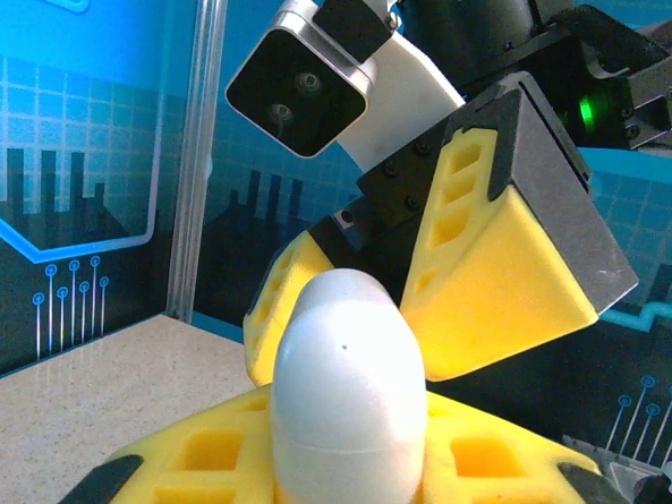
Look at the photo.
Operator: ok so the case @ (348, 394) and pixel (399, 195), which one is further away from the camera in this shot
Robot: Pixel (399, 195)
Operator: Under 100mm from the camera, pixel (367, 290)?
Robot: Yes
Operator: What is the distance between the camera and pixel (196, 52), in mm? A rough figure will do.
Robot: 765mm
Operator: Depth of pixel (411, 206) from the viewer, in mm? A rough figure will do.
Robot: 164mm
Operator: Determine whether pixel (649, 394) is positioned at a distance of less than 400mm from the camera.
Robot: No
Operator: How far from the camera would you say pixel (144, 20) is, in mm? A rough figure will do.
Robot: 673mm
